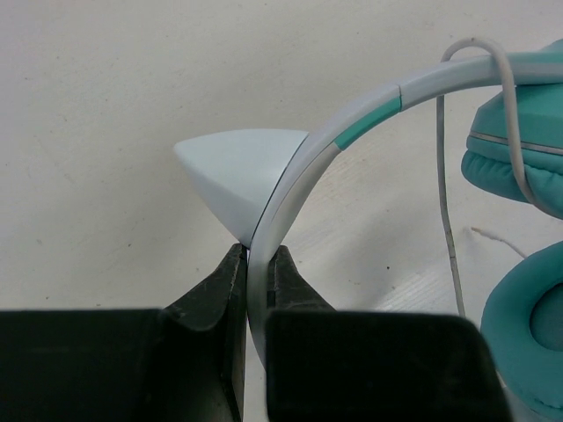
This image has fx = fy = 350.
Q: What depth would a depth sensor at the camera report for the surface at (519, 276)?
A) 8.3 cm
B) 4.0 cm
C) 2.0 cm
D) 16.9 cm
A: D)
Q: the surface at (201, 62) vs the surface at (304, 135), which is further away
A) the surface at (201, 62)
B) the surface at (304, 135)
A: A)
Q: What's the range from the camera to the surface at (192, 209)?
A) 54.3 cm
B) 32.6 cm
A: B)
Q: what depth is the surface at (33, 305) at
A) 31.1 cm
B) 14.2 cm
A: A)
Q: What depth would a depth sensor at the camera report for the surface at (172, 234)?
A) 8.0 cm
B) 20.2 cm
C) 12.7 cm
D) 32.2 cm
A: D)
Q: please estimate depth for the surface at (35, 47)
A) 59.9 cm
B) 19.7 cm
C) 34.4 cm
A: C)
